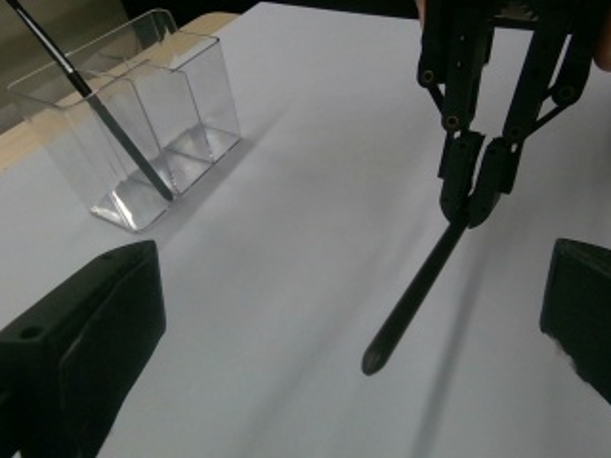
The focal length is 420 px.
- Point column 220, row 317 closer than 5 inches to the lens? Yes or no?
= No.
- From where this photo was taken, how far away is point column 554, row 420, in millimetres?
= 184
